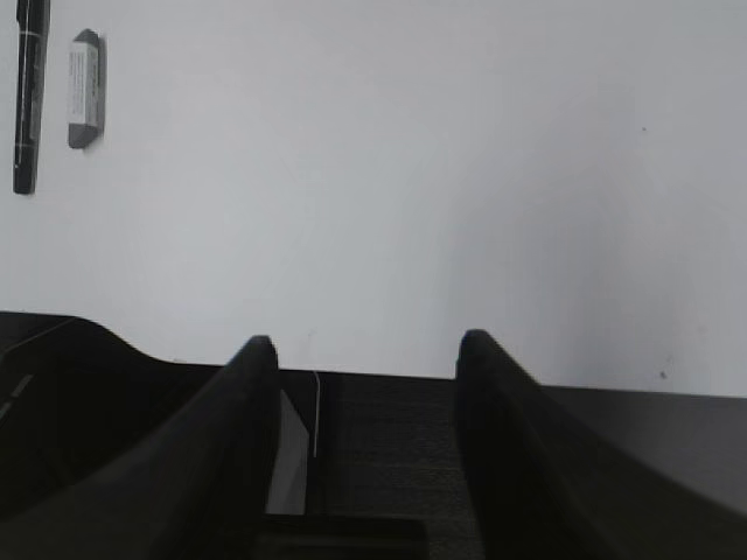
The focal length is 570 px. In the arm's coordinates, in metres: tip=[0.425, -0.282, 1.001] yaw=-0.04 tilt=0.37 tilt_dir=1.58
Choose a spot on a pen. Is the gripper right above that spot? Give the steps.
Pen: at (26, 95)
Where the gripper would land: (370, 280)
Gap right in the picture: about -0.189 m
Gap up in the picture: about 0.105 m
Picture right, in the arm's axes = (cos(yaw), sin(yaw)) = (cos(-0.04), sin(-0.04)) = (0.999, -0.040)
Picture up, in the arm's axes = (-sin(yaw), cos(yaw)) = (0.040, 0.999)
Move = gap right * picture right + gap up * picture up = -0.189 * (0.999, -0.040) + 0.105 * (0.040, 0.999) = (-0.185, 0.112) m
Goal = tip + move = (0.425, -0.282) + (-0.185, 0.112) = (0.240, -0.170) m
Length of the move = sqrt((-0.185)^2 + 0.112^2) = 0.216 m
Lined up (within 0.02 m)? 0.216 >= 0.02, so no
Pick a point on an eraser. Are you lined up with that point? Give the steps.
Eraser: at (82, 88)
Where the gripper would land: (370, 280)
Gap right in the picture: about -0.154 m
Gap up in the picture: about 0.107 m
Picture right, in the arm's axes = (cos(yaw), sin(yaw)) = (cos(-0.04), sin(-0.04)) = (0.999, -0.040)
Picture up, in the arm's axes = (-sin(yaw), cos(yaw)) = (0.040, 0.999)
Move = gap right * picture right + gap up * picture up = -0.154 * (0.999, -0.040) + 0.107 * (0.040, 0.999) = (-0.150, 0.113) m
Goal = tip + move = (0.425, -0.282) + (-0.150, 0.113) = (0.275, -0.169) m
Length of the move = sqrt((-0.150)^2 + 0.113^2) = 0.188 m
Lined up (within 0.02 m)? 0.188 >= 0.02, so no
